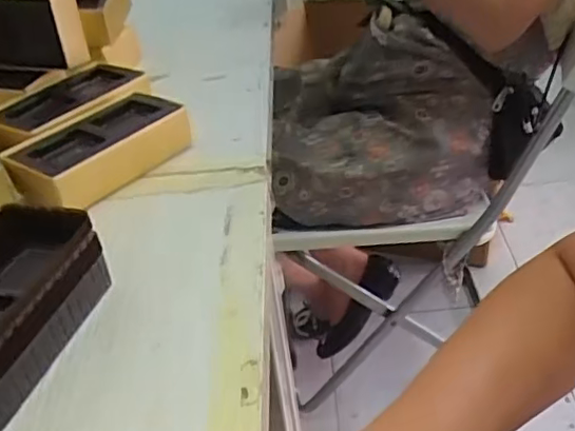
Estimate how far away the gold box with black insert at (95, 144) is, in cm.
44.1
